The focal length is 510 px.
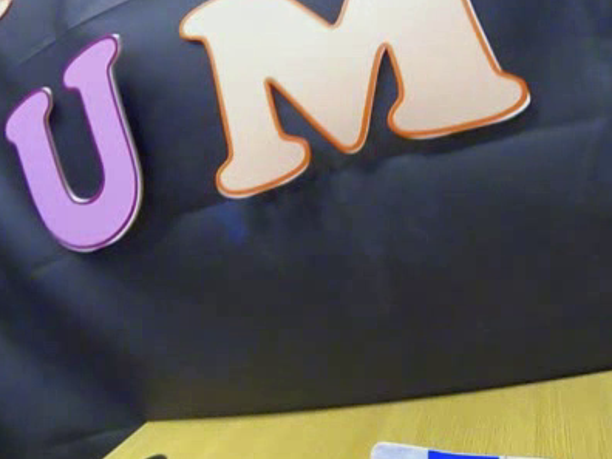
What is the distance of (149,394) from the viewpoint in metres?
0.682

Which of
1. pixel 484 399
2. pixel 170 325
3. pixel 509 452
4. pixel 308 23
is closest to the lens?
pixel 509 452

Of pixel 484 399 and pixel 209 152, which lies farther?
pixel 209 152

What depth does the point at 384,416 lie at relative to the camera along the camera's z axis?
54.3 cm

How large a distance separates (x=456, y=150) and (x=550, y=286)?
0.673ft

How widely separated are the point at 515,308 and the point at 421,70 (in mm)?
331

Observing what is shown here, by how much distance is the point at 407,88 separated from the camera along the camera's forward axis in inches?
21.16

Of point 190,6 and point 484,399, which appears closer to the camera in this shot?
point 484,399

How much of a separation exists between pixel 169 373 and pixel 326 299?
264 millimetres

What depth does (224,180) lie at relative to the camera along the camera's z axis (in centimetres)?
62.5

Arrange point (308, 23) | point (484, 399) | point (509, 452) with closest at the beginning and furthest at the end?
1. point (509, 452)
2. point (484, 399)
3. point (308, 23)

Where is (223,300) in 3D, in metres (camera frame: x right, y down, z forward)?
(-0.111, 0.101, 0.645)

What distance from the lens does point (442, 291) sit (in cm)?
54.6

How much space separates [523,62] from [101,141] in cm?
53.3

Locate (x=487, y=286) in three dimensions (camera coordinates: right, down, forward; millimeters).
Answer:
(204, 71, 527)

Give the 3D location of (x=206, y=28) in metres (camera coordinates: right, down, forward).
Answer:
(-0.153, -0.310, 0.615)

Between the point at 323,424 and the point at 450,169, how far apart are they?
382 mm

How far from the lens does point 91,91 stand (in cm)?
62.7

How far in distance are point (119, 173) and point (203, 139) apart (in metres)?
0.122

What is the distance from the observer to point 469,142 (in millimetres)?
520

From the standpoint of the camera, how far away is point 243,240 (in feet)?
2.080

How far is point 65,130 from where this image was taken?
63.7 cm
